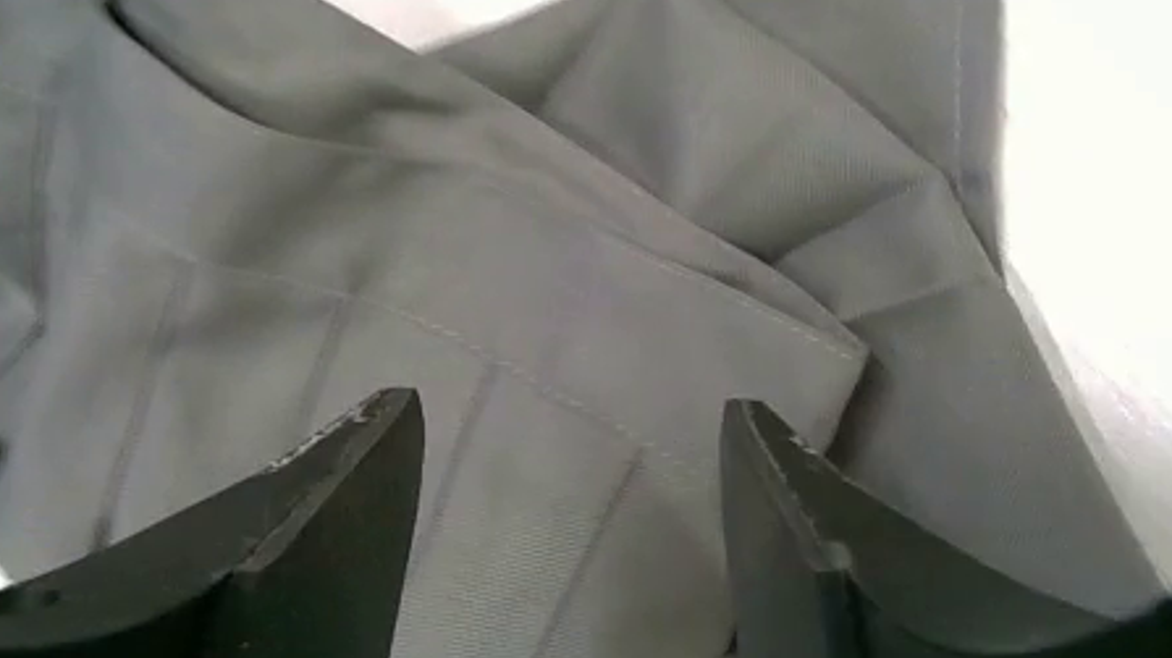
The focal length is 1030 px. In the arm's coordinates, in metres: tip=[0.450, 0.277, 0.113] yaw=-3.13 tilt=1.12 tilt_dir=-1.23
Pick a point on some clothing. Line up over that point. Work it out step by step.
Clothing: at (211, 211)
Spot straight below the gripper: (817, 435)
Error right in the image ≈ -0.141 m
Error up in the image ≈ 0.056 m
Image right, in the arm's axes = (cos(yaw), sin(yaw)) = (cos(-3.13), sin(-3.13)) = (-1.000, -0.012)
Image up, in the arm's axes = (-sin(yaw), cos(yaw)) = (0.012, -1.000)
Move = error right * image right + error up * image up = -0.141 * (-1.000, -0.012) + 0.056 * (0.012, -1.000) = (0.142, -0.054) m
New position = tip + move = (0.450, 0.277) + (0.142, -0.054) = (0.592, 0.223) m
Distance to move = sqrt(0.142^2 + (-0.054)^2) = 0.152 m
Already lined up (within 0.02 m)? 0.152 >= 0.02, so no
